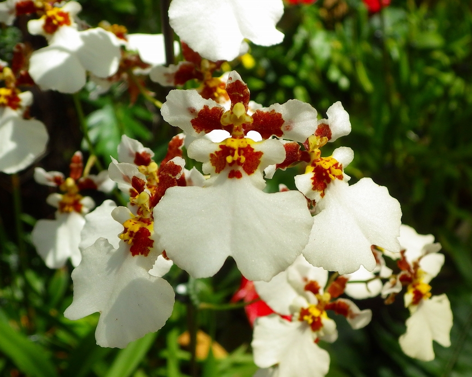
Where along the depth axis is the spot at (312, 157), counting from the camera? [cm] Roughly is fine.
13 cm
What's the camera depth reading for the orchid flower at pixel (233, 187)? [cm] Roughly is fine.
12 cm
Could you check which is nearer to the camera, the red-brown spotted petal at pixel (285, 121) or the red flower in background at pixel (252, 296)?
the red-brown spotted petal
